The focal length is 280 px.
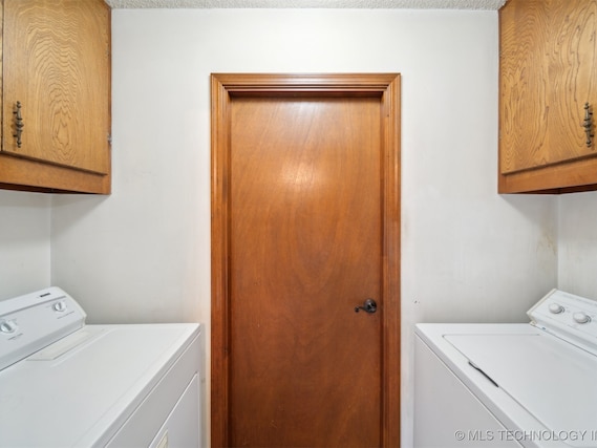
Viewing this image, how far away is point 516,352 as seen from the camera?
1024mm

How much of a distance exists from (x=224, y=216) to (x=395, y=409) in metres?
1.29

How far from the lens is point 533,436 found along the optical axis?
0.64 metres

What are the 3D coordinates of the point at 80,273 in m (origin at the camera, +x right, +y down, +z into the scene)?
(-1.08, 0.24, 1.42)

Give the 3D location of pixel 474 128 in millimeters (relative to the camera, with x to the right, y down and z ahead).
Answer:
(893, -482, 1353)

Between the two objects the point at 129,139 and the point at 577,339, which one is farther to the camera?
the point at 129,139

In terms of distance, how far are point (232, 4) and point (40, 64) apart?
2.78 ft

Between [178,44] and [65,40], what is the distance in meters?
0.45

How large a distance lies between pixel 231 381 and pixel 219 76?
155 centimetres

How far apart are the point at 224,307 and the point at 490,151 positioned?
1555mm

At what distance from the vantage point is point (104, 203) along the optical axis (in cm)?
142

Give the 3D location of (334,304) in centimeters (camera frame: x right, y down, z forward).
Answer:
(19, 42, 144)

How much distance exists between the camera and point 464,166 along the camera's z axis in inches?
53.6

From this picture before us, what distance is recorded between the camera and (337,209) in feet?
4.74

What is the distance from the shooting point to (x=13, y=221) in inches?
49.5

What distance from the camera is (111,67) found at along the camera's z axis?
4.60 ft

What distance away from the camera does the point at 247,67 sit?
1.39 m

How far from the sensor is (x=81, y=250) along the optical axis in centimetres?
142

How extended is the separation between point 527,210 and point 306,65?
1.33 metres

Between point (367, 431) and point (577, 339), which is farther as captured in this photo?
point (367, 431)

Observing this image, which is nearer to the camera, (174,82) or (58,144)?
(58,144)
